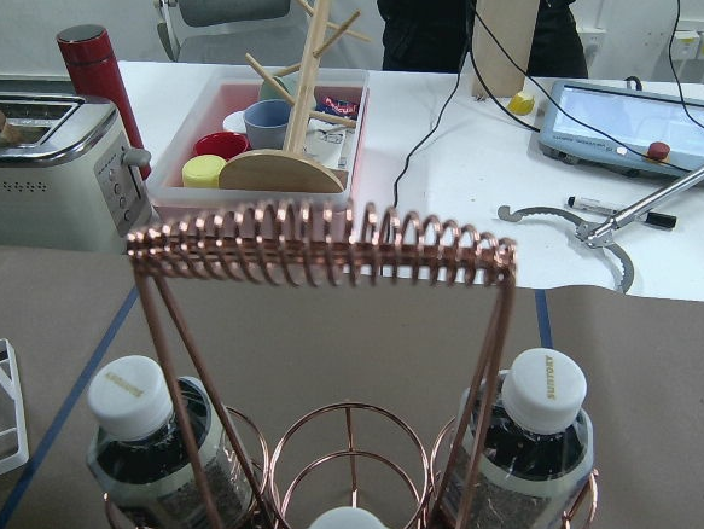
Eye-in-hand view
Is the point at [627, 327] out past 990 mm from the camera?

No.

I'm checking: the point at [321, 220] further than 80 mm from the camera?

Yes.

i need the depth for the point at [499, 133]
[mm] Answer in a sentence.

That's 960 mm.

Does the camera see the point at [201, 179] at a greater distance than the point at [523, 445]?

Yes.

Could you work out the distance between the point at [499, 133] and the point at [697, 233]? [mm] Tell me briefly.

Roughly 349 mm.

